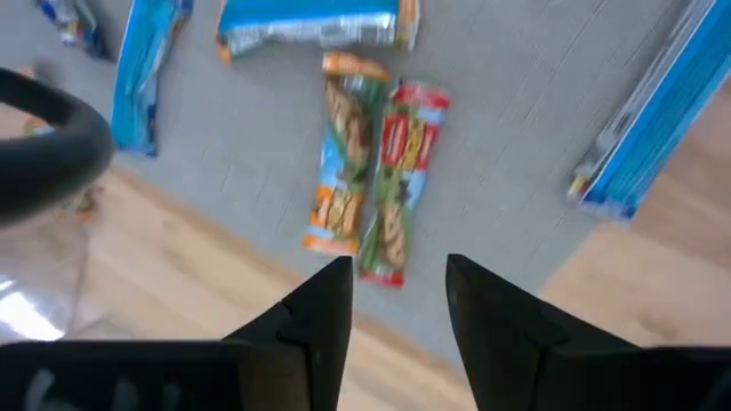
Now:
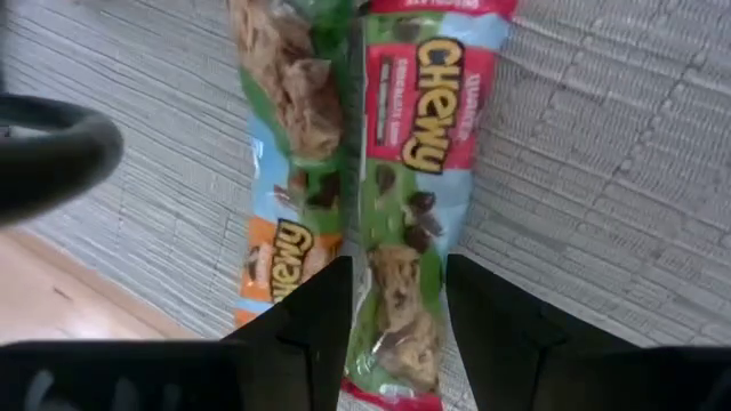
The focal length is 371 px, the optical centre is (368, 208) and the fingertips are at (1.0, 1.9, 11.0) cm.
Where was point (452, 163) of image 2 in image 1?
[418, 168]
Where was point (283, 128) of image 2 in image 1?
[345, 146]
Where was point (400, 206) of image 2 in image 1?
[394, 185]
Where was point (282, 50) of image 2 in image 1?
[350, 113]
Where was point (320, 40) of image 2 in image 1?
[366, 110]
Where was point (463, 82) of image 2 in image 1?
[424, 137]
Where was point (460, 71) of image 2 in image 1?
[424, 133]
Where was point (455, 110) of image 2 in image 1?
[420, 147]
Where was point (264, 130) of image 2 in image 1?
[334, 146]
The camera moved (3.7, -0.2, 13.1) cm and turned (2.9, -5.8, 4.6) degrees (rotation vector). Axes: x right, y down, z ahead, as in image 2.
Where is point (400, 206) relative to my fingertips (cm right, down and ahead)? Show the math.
In image 1: (394, 185)
Lens distortion: small, but the point shifts too little to triangulate reliably
Depth ≈ 10.4 cm
Right of the camera = (x - centre x) × depth / focal length = (400 - 368) × 10.4 / 371 = 0.9 cm
Down from the camera = (y - centre y) × depth / focal length = (206 - 208) × 10.4 / 371 = -0.1 cm
From the fingertips = (right, down, depth) - fingertips = (0.9, -0.1, 10.4) - (1.0, 1.9, 11.0) = (-0.1, -2.0, -0.6) cm
Would the fingertips close on that exact spot? no
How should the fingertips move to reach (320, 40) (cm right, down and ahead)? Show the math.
In image 1: (366, 110)
Lens distortion: small
With the camera's turn undone = (366, 110) rotated by (-2.9, 5.8, -4.6) degrees = (396, 128)
Disparity in y = 128 - 40 = 88 px
Pixels from centre = 128 - 208 = -80 px
Depth = (focal length × move down - pixels from centre × move ahead) / disparity = (371 × (-0.2) - (-80) × 13.1) / 88 = (-74.2 - (-1048)) / 88 = 973.8 / 88 = 11.1 cm
Right of the camera = (x - centre x) × depth / focal length = (320 - 368) × 11.1 / 371 = -1.4 cm
Down from the camera = (y - centre y) × depth / focal length = (40 - 208) × 11.1 / 371 = -5.0 cm
From the fingertips = (right, down, depth) - fingertips = (-1.4, -5.0, 11.1) - (1.0, 1.9, 11.0) = (-2.4, -6.9, 0.1) cm
Would the fingertips close on that exact spot? no
